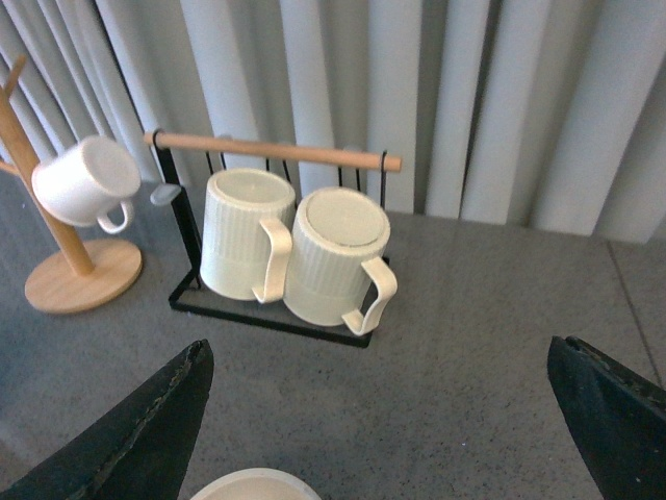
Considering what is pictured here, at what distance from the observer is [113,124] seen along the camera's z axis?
646 millimetres

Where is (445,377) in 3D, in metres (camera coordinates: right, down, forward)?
(0.106, 0.115, 0.389)

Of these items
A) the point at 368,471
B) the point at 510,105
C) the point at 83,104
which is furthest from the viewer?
the point at 83,104

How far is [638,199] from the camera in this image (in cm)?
52.1

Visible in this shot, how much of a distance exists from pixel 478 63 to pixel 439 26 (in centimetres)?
6.1

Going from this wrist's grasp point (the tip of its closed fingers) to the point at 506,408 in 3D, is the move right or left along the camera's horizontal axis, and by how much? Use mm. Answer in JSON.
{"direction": "right", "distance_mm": 144}

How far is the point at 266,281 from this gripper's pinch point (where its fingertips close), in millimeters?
257

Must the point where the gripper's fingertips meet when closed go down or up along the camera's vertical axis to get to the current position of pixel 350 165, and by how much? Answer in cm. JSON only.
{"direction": "up", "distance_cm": 10.1}

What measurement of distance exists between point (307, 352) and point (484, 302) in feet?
0.677

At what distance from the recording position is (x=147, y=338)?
0.439 meters

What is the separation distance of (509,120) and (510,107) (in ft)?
0.051

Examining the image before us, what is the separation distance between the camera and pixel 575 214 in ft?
1.790

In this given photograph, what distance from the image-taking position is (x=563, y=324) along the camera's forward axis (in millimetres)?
434

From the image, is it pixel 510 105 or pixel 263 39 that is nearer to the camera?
pixel 510 105

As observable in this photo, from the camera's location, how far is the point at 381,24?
461 mm

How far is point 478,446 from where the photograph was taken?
33.6 cm

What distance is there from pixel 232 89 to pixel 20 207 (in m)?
0.414

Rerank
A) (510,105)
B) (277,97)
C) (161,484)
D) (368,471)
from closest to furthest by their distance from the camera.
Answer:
(161,484) → (368,471) → (510,105) → (277,97)

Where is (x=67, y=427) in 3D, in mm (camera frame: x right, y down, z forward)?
(-234, 152, 361)

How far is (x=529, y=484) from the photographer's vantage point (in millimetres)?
311

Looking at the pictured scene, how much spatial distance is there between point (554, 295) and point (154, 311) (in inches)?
17.92

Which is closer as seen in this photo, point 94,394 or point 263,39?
point 94,394

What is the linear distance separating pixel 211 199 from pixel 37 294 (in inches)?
11.80

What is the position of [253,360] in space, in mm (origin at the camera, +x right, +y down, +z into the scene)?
(-79, 105, 410)

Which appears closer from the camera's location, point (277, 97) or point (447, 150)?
point (447, 150)

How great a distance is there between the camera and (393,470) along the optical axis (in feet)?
1.061

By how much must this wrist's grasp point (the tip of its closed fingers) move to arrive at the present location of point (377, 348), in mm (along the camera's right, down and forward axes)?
(36, 72, 319)
